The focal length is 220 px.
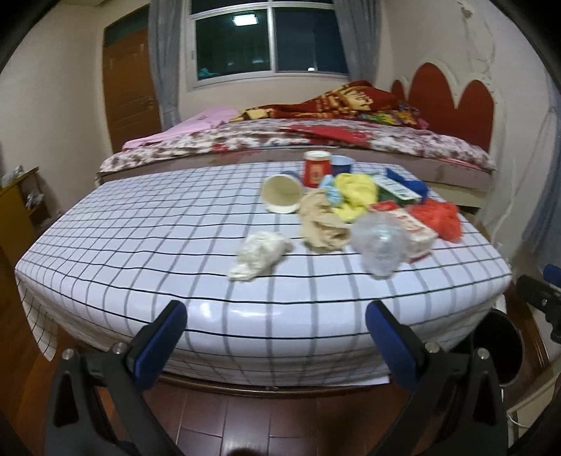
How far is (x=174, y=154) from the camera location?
2.184ft

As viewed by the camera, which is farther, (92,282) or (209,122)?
(209,122)

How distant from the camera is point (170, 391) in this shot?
0.444 m

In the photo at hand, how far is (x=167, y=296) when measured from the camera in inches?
8.49

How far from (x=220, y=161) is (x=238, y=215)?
0.403 metres

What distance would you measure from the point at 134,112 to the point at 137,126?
0.565 ft

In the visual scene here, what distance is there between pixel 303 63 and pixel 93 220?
2158 millimetres

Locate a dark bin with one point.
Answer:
[498,351]

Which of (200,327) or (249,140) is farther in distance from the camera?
(249,140)

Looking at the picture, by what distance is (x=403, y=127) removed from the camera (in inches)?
43.47

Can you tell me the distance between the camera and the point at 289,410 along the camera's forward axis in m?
0.414

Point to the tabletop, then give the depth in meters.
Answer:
(140, 225), 0.357 meters

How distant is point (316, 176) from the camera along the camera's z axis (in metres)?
0.395

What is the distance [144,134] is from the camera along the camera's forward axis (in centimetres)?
182.7

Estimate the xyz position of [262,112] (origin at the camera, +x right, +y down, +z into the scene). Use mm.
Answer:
(-83, -859, 1269)

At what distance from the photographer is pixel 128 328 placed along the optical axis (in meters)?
0.206

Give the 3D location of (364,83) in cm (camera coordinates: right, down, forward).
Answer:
(75.2, -129.8, 132.5)

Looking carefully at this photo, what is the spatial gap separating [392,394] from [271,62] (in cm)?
244.9

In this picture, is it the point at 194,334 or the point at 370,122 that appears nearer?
the point at 194,334
